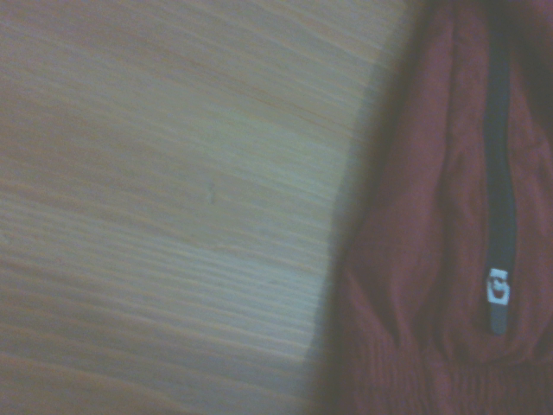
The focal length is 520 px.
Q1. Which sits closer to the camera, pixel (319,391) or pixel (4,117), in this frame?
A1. Pixel (4,117).

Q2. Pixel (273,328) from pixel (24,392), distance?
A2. ~6.9 cm.

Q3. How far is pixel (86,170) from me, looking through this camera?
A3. ~14.7 cm.

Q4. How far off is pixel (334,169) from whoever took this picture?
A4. ~18.4 cm.

